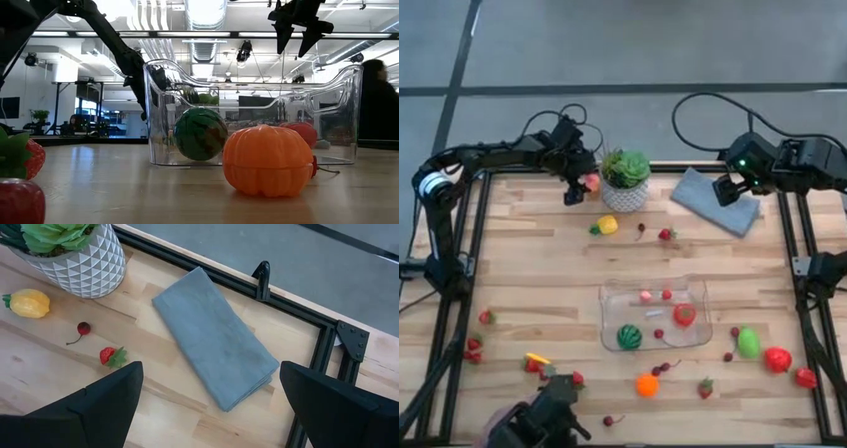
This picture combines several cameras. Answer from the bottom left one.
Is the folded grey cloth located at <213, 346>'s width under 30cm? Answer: yes
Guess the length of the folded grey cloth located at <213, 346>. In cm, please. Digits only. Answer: 23.8
